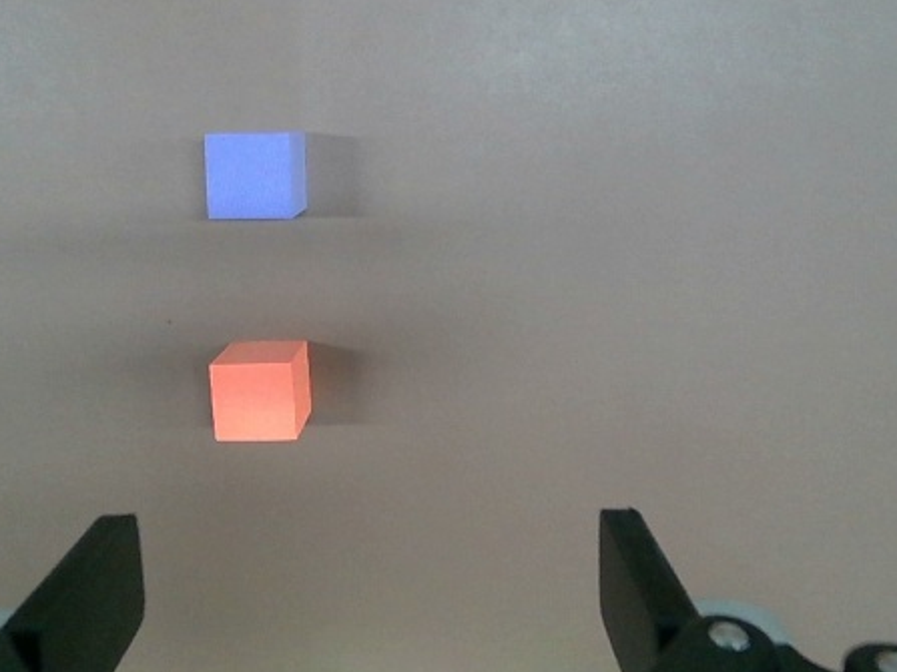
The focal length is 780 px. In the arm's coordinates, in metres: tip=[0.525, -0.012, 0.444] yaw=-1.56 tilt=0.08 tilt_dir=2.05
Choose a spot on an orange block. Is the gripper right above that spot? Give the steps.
Orange block: at (259, 380)
Going straight down, the gripper lands at: (444, 230)
Gap right in the picture ≈ -0.134 m
Gap up in the picture ≈ -0.102 m
Picture right, in the arm's axes = (cos(yaw), sin(yaw)) = (cos(-1.56), sin(-1.56)) = (0.011, -1.000)
Picture up, in the arm's axes = (-sin(yaw), cos(yaw)) = (1.000, 0.011)
Move = gap right · picture right + gap up · picture up = -0.134 · (0.011, -1.000) + (-0.102) · (1.000, 0.011) = (-0.103, 0.133) m
New position = tip + move = (0.525, -0.012) + (-0.103, 0.133) = (0.422, 0.121) m
Length of the move = √((-0.103)² + 0.133²) = 0.168 m
Lined up (within 0.02 m)? 0.168 ≥ 0.02, so no
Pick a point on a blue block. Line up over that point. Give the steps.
Blue block: at (253, 169)
Going straight down, the gripper lands at: (444, 230)
Gap right in the picture ≈ -0.129 m
Gap up in the picture ≈ 0.053 m
Picture right, in the arm's axes = (cos(yaw), sin(yaw)) = (cos(-1.56), sin(-1.56)) = (0.011, -1.000)
Picture up, in the arm's axes = (-sin(yaw), cos(yaw)) = (1.000, 0.011)
Move = gap right · picture right + gap up · picture up = -0.129 · (0.011, -1.000) + 0.053 · (1.000, 0.011) = (0.052, 0.130) m
New position = tip + move = (0.525, -0.012) + (0.052, 0.130) = (0.577, 0.118) m
Length of the move = √(0.052² + 0.130²) = 0.140 m
Lined up already (within 0.02 m)? 0.140 ≥ 0.02, so no
